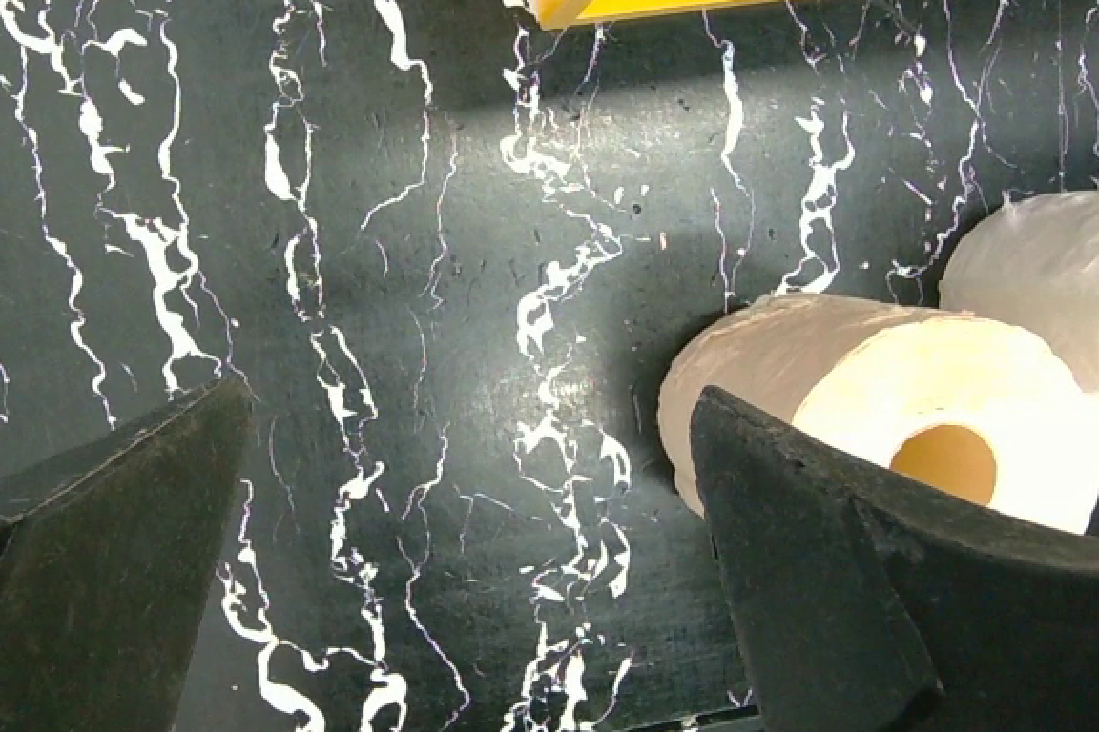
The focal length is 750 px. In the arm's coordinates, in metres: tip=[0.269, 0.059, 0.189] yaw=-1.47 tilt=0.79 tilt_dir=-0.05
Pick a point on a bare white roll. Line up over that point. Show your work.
Bare white roll: pixel (953, 397)
Going straight down, the gripper lands at: (415, 313)
Offset right in the picture ≈ 0.166 m
Offset up in the picture ≈ -0.018 m
Picture right, in the arm's axes = (cos(yaw), sin(yaw)) = (cos(-1.47), sin(-1.47)) = (0.101, -0.995)
Picture up, in the arm's axes = (-sin(yaw), cos(yaw)) = (0.995, 0.101)
Move = offset right × picture right + offset up × picture up = 0.166 × (0.101, -0.995) + (-0.018) × (0.995, 0.101) = (-0.001, -0.167) m
New position = tip + move = (0.269, 0.059) + (-0.001, -0.167) = (0.268, -0.108) m
Distance to move = √((-0.001)² + (-0.167)²) = 0.167 m
Lined up to begin with (within 0.02 m)? 0.167 ≥ 0.02, so no
